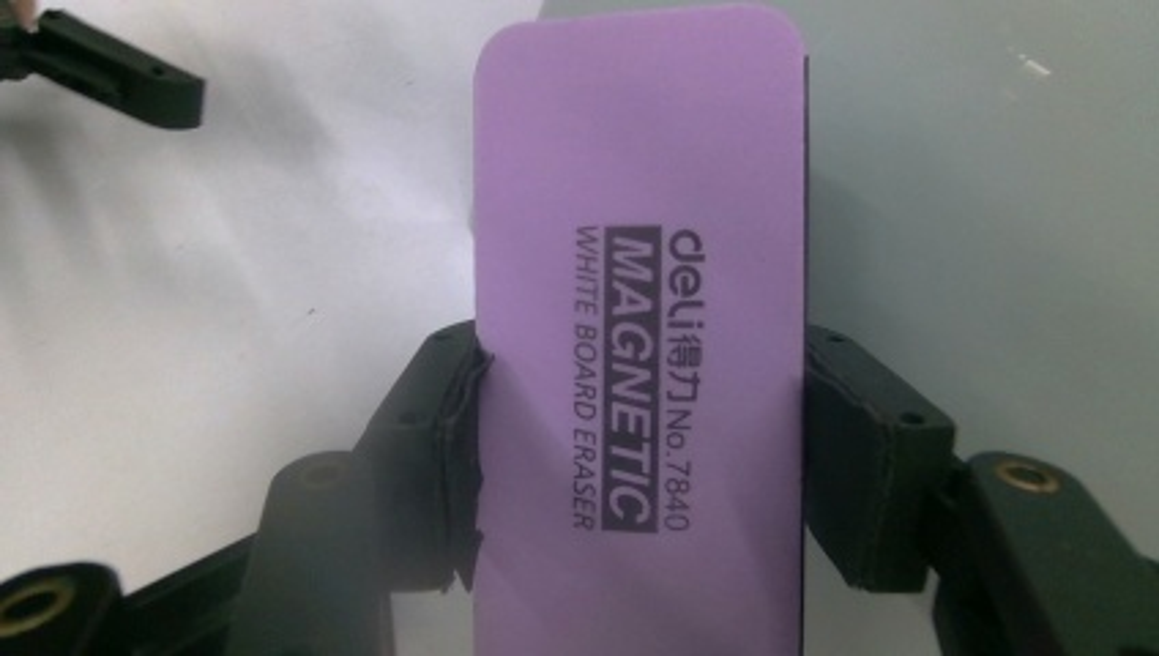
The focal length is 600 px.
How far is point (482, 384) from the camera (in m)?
0.084
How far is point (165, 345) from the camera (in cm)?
21.0
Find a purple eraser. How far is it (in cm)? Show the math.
Pixel: (641, 105)
Edges: (479, 330), (802, 330)
Size in the image = 802 − 479 = 323 px
Physical size ≈ 4.4 cm
Distance = focal length × physical size ÷ size in the image = 600 × 4.4 ÷ 323 = 8.2 cm
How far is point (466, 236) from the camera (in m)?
0.247
